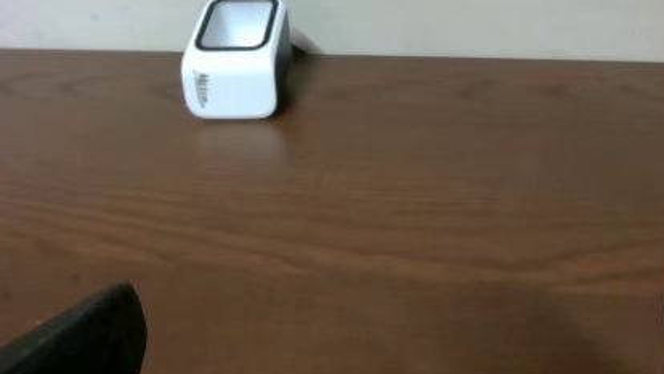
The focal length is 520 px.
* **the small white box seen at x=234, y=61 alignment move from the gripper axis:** 14.4 cm to the left and 6.7 cm down.
